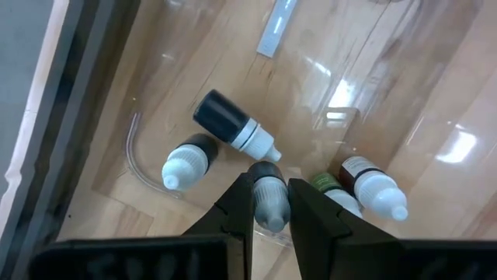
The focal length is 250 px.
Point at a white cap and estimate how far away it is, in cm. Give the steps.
Pixel: (185, 166)
Edge pixels: (169, 154), (196, 181)
Size in pixels = sqrt((196 - 169)^2 + (181 - 154)^2) = 38 px
Physical size: about 1.7 cm
Depth = focal length * physical size / size in pixels = 250 * 1.7 / 38 = 11.2 cm
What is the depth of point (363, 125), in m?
0.138
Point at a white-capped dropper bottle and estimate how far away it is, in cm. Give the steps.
Pixel: (221, 117)
Edge pixels: (200, 102), (278, 160)
Size in pixels = sqrt((278 - 200)^2 + (160 - 102)^2) = 97 px
Physical size: about 4.9 cm
Depth = focal length * physical size / size in pixels = 250 * 4.9 / 97 = 12.6 cm
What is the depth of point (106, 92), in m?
0.139
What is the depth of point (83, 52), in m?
0.126
